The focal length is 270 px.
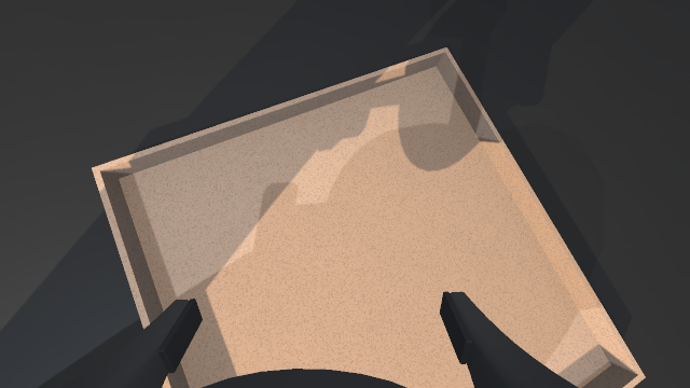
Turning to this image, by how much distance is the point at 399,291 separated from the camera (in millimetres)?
185

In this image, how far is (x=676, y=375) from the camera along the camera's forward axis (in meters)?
0.20

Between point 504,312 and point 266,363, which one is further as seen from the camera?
point 504,312

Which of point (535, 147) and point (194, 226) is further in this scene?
point (535, 147)

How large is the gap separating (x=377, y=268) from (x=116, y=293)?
164 millimetres

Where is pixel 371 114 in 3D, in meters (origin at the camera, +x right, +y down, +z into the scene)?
(0.021, -0.062, 0.213)

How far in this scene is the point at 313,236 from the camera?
0.19 meters

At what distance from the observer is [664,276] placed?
21.7cm

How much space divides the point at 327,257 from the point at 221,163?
0.10 metres

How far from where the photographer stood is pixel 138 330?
6.40 inches

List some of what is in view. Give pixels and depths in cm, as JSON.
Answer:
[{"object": "tray", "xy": [355, 238], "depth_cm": 18.9}]

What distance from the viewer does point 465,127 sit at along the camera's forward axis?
0.22 meters

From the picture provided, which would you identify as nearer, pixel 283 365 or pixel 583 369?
pixel 283 365

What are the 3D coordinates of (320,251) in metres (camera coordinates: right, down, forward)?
(-0.016, 0.039, 0.184)

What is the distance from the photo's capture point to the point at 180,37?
211mm

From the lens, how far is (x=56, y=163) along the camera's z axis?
17.8 cm

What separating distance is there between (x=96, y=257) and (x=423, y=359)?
0.22m

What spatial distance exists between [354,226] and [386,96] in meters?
0.11
